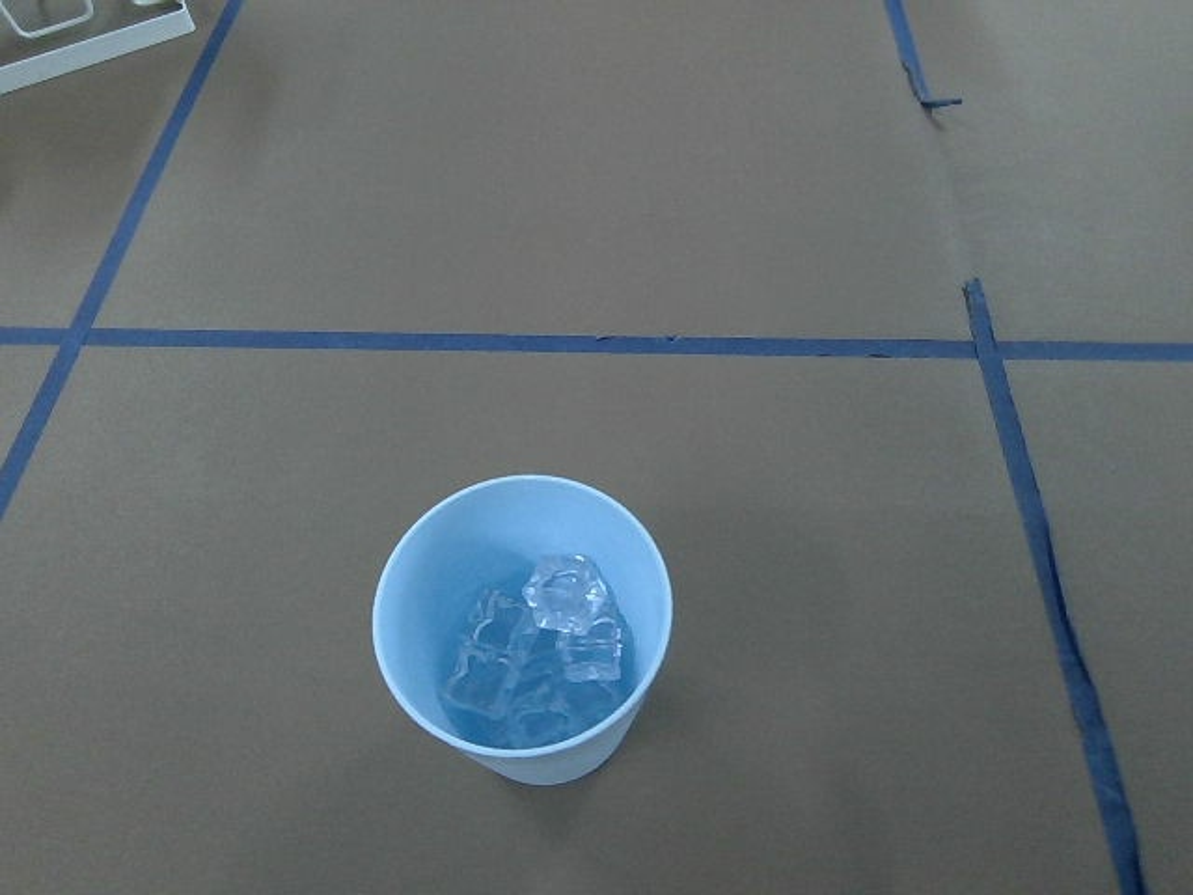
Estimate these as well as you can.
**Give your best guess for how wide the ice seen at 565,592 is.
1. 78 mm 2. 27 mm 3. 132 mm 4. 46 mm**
2

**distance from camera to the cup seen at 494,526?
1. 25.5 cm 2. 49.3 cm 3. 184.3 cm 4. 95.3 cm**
1

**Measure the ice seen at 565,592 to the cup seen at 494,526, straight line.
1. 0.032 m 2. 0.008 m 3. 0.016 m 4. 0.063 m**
1

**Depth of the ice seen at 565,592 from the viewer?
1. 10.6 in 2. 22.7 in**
1

